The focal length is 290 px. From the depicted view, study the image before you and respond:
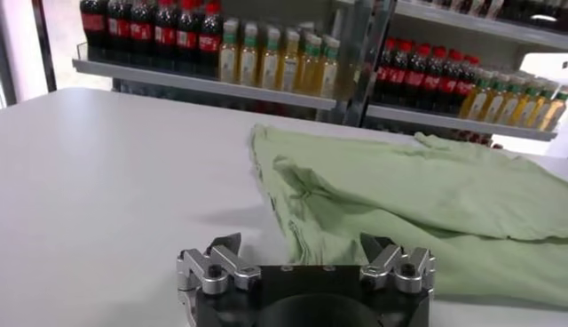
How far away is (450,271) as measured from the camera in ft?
0.785

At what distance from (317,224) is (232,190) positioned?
9.5cm

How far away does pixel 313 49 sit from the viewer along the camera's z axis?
1030 mm

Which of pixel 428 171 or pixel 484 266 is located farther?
pixel 428 171

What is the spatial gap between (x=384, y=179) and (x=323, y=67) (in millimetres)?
767

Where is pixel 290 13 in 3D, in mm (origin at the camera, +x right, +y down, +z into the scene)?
(28, -663, 1255)

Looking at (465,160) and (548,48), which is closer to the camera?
(465,160)

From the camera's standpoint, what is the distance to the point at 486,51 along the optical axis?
1428 millimetres

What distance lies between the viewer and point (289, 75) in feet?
3.423

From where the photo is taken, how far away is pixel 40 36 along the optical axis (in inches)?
32.96

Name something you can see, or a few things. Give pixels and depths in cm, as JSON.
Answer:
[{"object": "shirt", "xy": [417, 192], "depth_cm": 36.6}]

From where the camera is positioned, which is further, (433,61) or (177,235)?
(433,61)

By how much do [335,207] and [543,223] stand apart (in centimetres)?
26.0

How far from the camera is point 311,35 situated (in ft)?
3.440

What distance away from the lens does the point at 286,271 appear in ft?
0.575

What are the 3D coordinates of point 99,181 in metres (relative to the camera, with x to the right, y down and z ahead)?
(-0.175, 0.013, 0.276)

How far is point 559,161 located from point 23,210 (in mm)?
877

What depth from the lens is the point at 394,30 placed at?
1314mm
